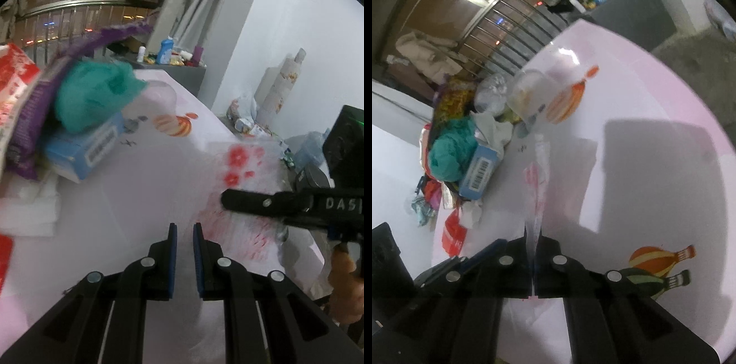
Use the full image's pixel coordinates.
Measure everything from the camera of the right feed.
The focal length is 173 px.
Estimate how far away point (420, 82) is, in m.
1.382
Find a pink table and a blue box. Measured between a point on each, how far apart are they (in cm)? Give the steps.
Pink table: pixel (655, 157), depth ≈ 9.0 cm
Blue box: pixel (481, 170), depth ≈ 20.6 cm
Difference in the image plane ≈ 14.4 cm
Depth difference = 20.6 - 9.0 = 11.6 cm
Straight-line distance = sqrt(difference in the image plane^2 + depth difference^2) = sqrt(14.4^2 + 11.6^2) = 18.5 cm
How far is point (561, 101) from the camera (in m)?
0.197
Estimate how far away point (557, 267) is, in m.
0.076
